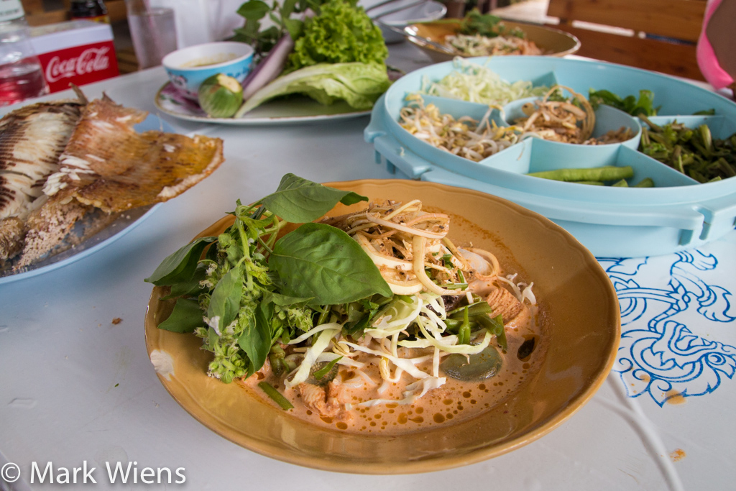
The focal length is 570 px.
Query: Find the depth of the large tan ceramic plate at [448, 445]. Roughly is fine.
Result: 26 centimetres
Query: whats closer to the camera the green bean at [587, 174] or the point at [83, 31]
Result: The green bean at [587, 174]
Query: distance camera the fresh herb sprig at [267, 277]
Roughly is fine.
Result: 29 centimetres
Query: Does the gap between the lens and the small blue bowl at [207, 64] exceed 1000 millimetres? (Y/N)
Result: N
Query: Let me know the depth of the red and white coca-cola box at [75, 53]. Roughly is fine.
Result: 76 centimetres
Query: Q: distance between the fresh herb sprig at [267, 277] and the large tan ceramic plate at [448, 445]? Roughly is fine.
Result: 12 centimetres
